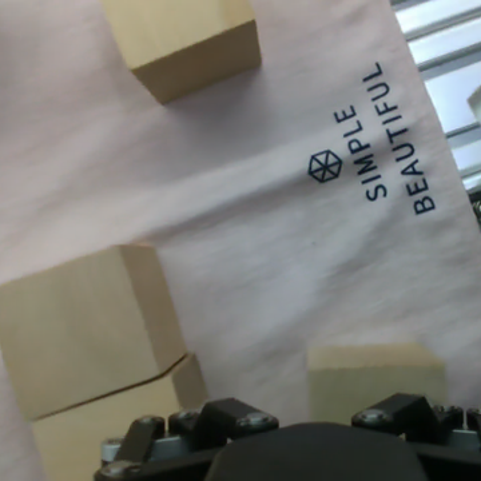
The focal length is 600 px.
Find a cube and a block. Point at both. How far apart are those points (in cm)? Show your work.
Cube: pixel (358, 374), depth ≈ 25.7 cm
Block: pixel (186, 40), depth ≈ 25.9 cm
Gap across the image ≈ 16.1 cm
Depth gap = 25.9 − 25.7 = 0.2 cm
Total distance = √(gap across the image² + depth gap²) = √(16.1² + 0.2²) = 16.1 cm
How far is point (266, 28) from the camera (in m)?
0.319
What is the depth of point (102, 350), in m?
0.252
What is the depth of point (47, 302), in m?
0.252
